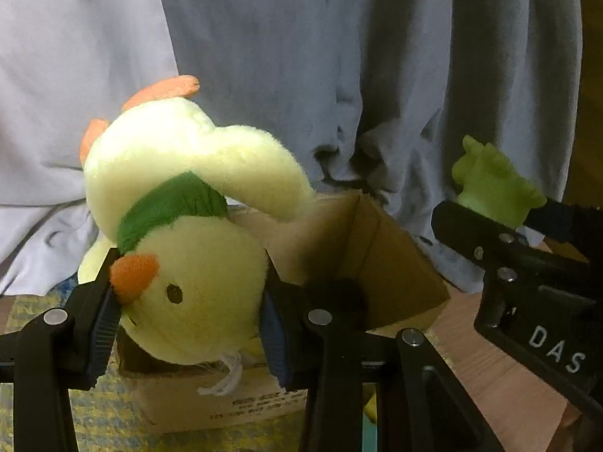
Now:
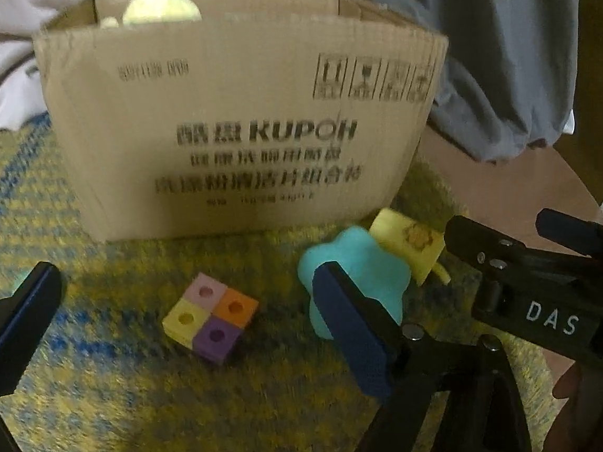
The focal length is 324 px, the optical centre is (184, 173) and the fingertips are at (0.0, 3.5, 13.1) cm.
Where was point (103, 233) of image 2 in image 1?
[162, 432]
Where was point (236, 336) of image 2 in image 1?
out of view
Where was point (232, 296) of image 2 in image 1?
out of view
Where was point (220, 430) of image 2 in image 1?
out of view
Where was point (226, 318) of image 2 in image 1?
out of view
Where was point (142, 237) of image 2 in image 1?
[192, 429]
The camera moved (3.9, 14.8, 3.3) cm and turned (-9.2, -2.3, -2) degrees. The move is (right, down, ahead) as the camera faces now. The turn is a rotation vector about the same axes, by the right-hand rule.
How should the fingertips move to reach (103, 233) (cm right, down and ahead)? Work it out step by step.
Same point in image 1: (162, 432)
Lens distortion: too large to triangulate
Estimated depth ≈ 21.8 cm
Right of the camera ≈ -5.7 cm
Down from the camera ≈ 4.2 cm
Offset = (right, down, depth) − fingertips = (-5.7, 4.2, 21.8) − (0.0, 3.5, 13.1) = (-5.7, 0.7, 8.7) cm
If I closed now, would that point be between the fingertips? no
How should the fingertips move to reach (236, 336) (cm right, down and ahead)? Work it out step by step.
Same point in image 1: out of view, so can't triangulate
Estimated depth ≈ 15.4 cm
Right of the camera ≈ 2.7 cm
Down from the camera ≈ 8.6 cm
Offset = (right, down, depth) − fingertips = (2.7, 8.6, 15.4) − (0.0, 3.5, 13.1) = (2.7, 5.1, 2.3) cm
If I closed now, would that point be between the fingertips? no
